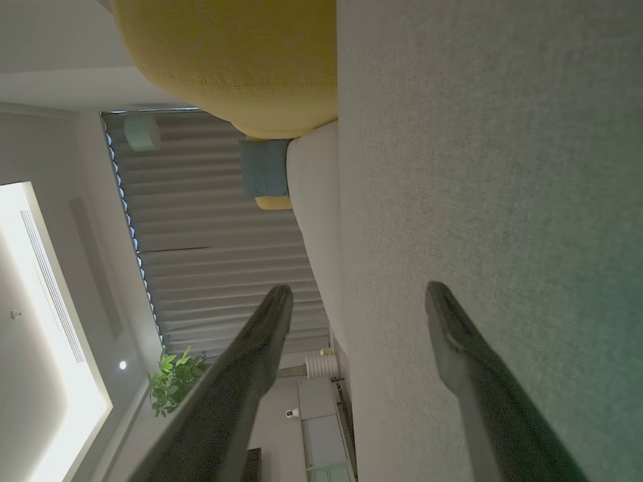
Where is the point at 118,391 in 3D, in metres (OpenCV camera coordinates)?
(-2.173, 1.624, 3.587)

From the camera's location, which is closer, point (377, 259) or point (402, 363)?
point (402, 363)

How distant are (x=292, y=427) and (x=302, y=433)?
0.453 metres

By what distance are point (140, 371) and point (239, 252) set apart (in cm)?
190.9

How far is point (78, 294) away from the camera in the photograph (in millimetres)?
3209

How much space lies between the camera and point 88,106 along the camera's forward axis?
2.950 metres

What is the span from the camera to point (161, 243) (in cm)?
384.0

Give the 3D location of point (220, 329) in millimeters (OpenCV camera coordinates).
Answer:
(-1253, 1106, 4149)

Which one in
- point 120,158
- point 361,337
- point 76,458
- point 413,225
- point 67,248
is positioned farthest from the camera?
point 120,158

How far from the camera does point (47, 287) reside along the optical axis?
2.739m

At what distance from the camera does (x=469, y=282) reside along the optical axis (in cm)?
13.7

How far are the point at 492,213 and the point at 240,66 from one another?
0.495 m

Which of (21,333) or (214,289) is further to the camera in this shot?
(214,289)

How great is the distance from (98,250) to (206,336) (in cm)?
149.2

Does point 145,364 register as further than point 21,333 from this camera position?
Yes

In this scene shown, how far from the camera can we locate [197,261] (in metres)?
3.927

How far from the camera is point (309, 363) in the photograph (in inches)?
143.40

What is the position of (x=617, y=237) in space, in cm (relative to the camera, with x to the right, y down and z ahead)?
(7.5, -0.1, 7.6)

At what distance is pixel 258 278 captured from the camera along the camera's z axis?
405.4 centimetres

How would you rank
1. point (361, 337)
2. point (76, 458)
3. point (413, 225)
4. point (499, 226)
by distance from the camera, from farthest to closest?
1. point (76, 458)
2. point (361, 337)
3. point (413, 225)
4. point (499, 226)

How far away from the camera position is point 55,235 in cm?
302.9

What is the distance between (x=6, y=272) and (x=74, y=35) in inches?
69.21

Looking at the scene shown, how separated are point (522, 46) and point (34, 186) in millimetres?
3658
